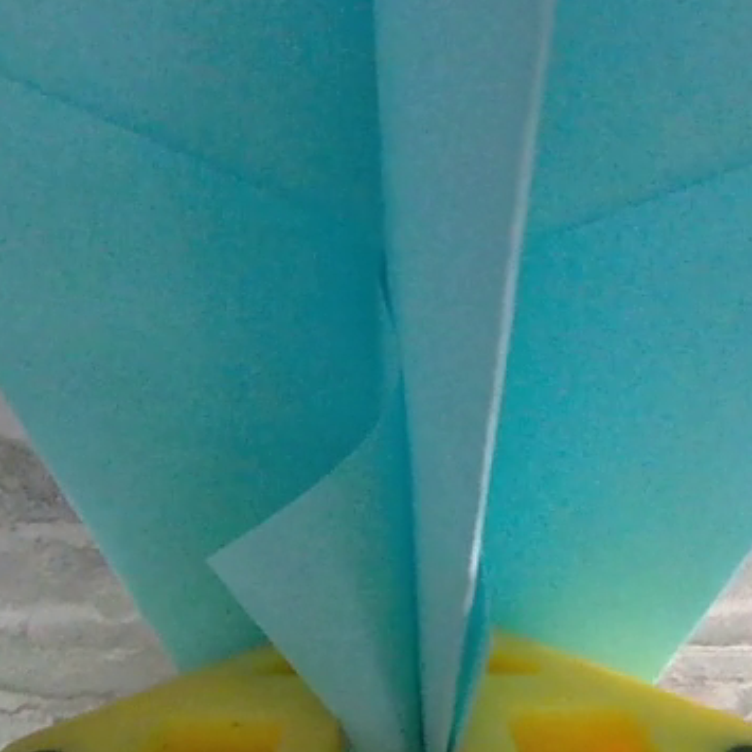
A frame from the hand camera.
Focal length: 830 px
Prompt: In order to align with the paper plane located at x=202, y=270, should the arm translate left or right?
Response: left

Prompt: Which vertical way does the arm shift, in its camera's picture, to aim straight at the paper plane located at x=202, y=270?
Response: up

